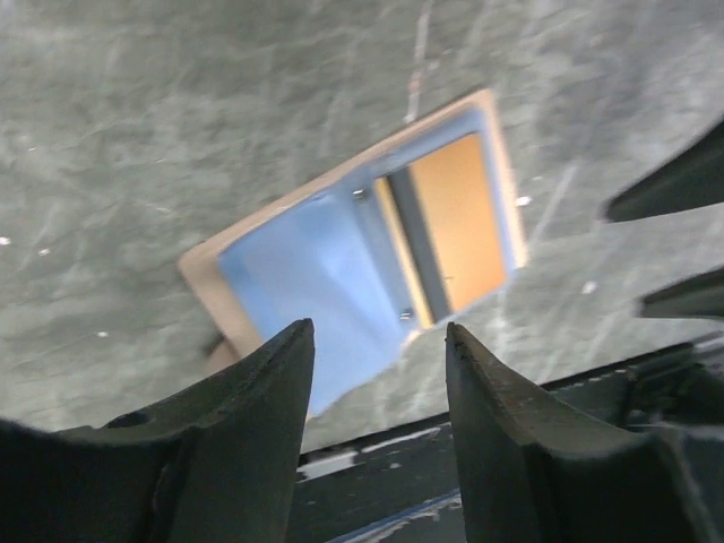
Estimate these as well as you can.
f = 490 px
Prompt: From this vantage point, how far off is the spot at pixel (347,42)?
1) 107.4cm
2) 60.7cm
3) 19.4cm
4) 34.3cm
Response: 3

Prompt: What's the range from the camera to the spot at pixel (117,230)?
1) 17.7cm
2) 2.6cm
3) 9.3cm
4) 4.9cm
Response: 1

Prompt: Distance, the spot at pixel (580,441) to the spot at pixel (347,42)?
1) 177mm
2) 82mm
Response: 1

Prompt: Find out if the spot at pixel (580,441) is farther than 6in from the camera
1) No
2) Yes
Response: 1

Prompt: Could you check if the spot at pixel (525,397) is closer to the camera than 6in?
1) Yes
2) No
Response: 1

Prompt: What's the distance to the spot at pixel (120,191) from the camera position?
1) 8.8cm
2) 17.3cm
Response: 2

